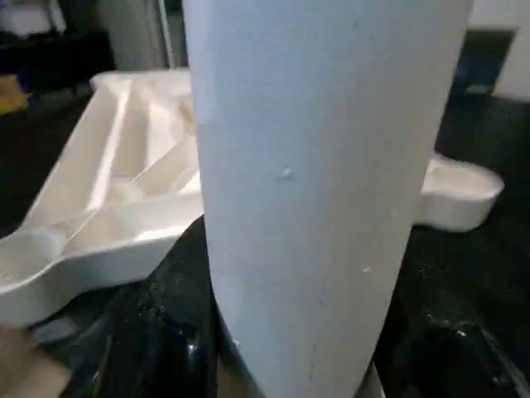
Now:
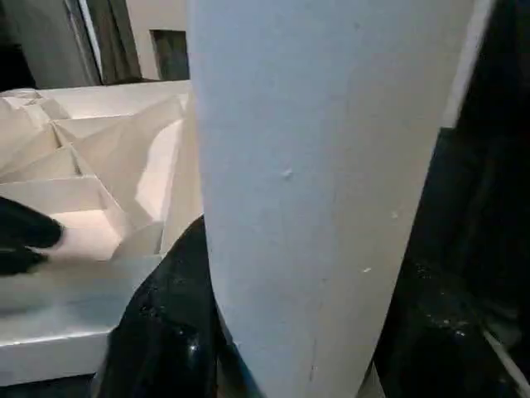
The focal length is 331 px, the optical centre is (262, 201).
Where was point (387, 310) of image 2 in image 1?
on the gripper
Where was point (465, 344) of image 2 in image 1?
on the gripper
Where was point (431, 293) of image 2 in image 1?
on the gripper
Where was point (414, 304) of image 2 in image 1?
on the gripper
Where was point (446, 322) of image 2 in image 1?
on the gripper
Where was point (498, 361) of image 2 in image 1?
on the gripper
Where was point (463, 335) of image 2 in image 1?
on the gripper
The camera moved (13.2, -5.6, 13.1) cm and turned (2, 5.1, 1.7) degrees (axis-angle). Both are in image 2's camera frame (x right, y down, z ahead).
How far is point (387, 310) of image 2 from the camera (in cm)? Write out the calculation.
In image 1: it moves with the camera, so can't triangulate
Depth ≈ 7.0 cm
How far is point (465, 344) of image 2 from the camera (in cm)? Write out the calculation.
In image 1: it moves with the camera, so can't triangulate
Depth ≈ 5.8 cm
